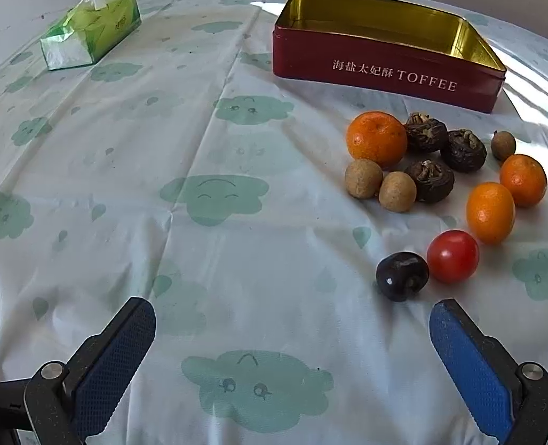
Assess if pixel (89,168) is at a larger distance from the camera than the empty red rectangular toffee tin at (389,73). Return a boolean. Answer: False
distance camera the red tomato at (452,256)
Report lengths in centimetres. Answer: 15.4 cm.
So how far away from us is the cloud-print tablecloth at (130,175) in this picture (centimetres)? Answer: 22.0 cm.
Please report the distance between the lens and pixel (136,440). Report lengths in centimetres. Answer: 12.3 cm.
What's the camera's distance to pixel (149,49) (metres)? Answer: 0.350 m.
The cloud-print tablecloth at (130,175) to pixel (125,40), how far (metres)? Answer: 0.288 m.
